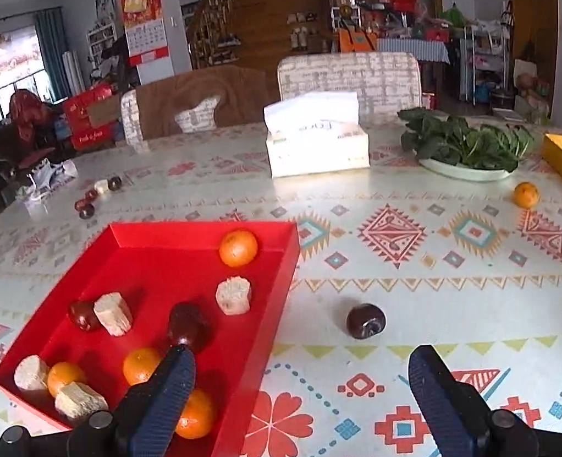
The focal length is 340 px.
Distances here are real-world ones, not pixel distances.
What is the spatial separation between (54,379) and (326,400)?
0.206m

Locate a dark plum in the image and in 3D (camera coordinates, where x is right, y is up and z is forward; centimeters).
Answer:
(365,321), at (5.9, -6.5, 22.6)

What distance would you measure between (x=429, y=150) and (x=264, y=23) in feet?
12.816

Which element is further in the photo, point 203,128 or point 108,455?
point 203,128

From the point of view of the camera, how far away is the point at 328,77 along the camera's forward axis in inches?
35.02

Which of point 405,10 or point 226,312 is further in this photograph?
point 405,10

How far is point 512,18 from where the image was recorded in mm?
2539

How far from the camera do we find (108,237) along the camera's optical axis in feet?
1.228

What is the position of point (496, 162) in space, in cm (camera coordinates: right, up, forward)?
(28.4, 9.4, 38.0)

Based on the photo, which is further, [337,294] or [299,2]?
[299,2]

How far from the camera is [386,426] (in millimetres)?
176

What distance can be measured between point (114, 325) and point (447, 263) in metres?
0.307

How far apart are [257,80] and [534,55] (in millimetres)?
3563

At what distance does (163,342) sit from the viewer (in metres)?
0.258

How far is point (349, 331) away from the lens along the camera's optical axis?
0.760 ft

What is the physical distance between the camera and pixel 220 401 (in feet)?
0.678

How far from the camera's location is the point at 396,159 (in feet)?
1.602

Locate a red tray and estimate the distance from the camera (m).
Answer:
[150,240], 0.371 m

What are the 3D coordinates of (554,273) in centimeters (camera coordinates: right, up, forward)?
(26.4, -3.8, 24.8)
